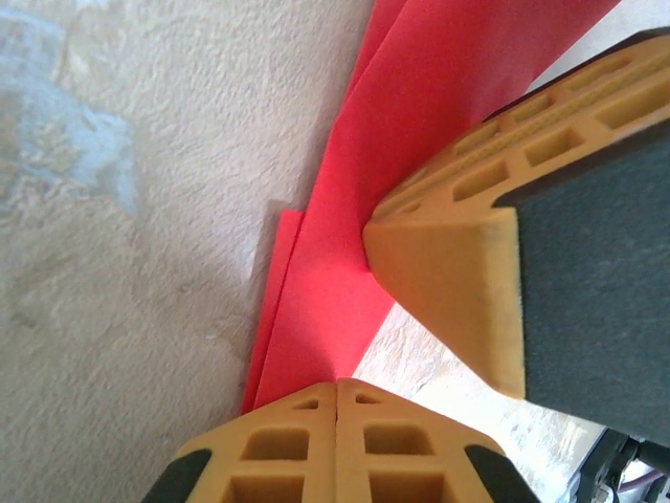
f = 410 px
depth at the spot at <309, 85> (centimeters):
7.2
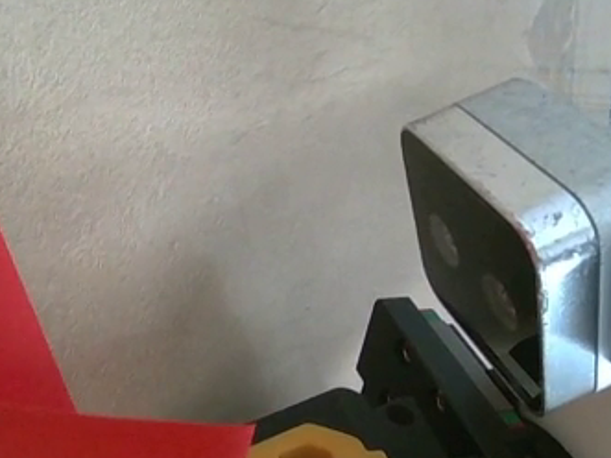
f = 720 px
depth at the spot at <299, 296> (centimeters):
19.5
